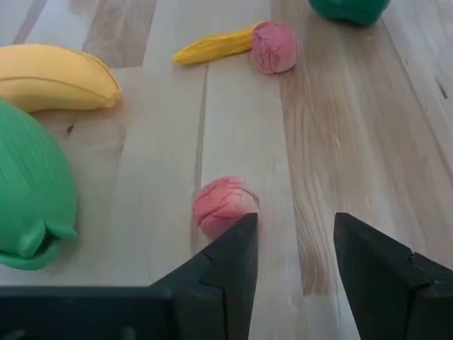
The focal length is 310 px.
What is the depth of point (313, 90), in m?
0.18
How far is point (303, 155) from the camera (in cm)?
15.8
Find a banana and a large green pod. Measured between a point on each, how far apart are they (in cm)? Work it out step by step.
Banana: pixel (45, 76), depth ~ 15.8 cm
Large green pod: pixel (20, 188), depth ~ 11.4 cm
Difference in the image plane ~ 6.0 cm
Depth difference = 15.8 - 11.4 = 4.4 cm
Distance = sqrt(difference in the image plane**2 + depth difference**2) = sqrt(6.0**2 + 4.4**2) = 7.4 cm
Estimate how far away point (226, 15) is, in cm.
22.4
